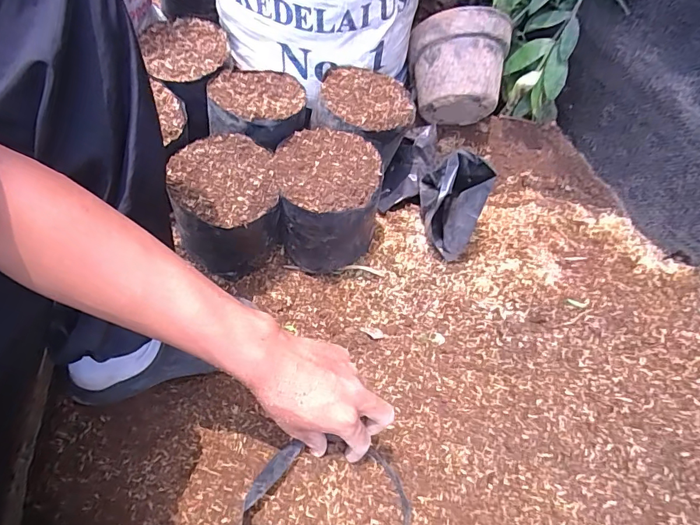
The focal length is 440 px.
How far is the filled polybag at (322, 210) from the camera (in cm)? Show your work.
Opposite edges: (327, 128), (327, 274)
True size ≈ 22.4 cm
Size in the image = 274 − 128 = 146 px
Distance from the camera = focal length × true size ÷ size in the image = 440 × 22.4 ÷ 146 = 67.5 cm
